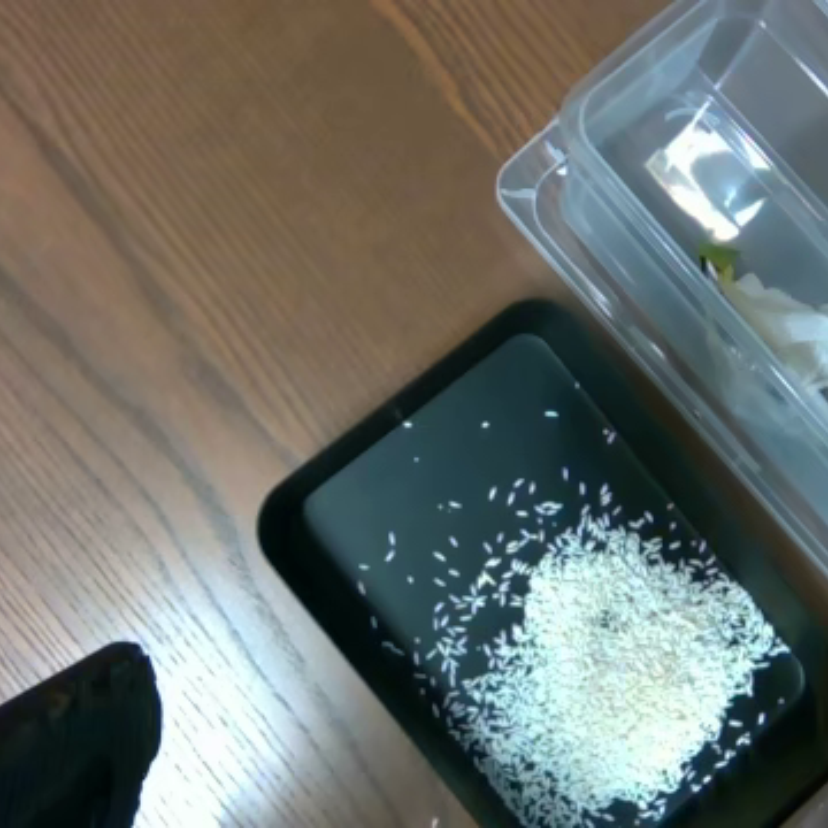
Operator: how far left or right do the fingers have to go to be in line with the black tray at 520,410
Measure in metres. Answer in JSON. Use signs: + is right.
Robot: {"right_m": 0.019}
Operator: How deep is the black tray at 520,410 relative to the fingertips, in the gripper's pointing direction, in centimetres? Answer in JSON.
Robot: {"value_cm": 29.0}
